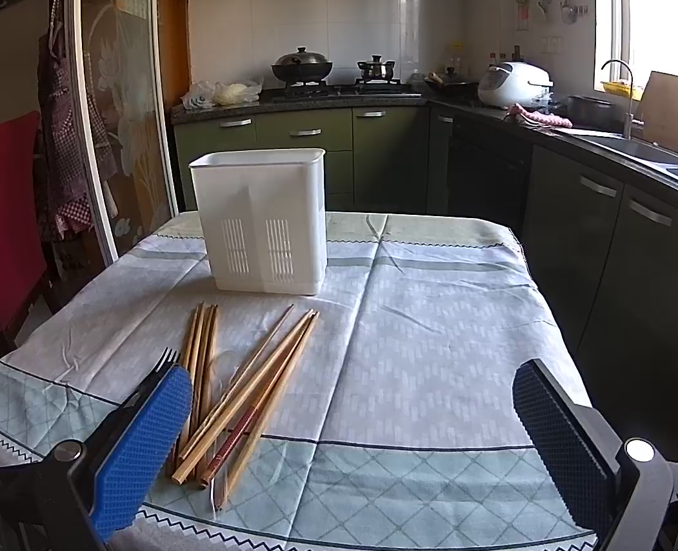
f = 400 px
(1) Tell me whether pixel (165, 78) is closer to the camera than pixel (590, 66). (Y/N)
Solution: N.
(2) Depth reading at pixel (481, 235)? Report lengths in m. Just the number.
Solution: 0.583
(3) please estimate depth for pixel (349, 446)
Report lengths in m. Just the number.
Solution: 0.278
(4) Tell me if pixel (632, 120) is nearer to the camera than 1.9 m. (Y/N)
Solution: Y.
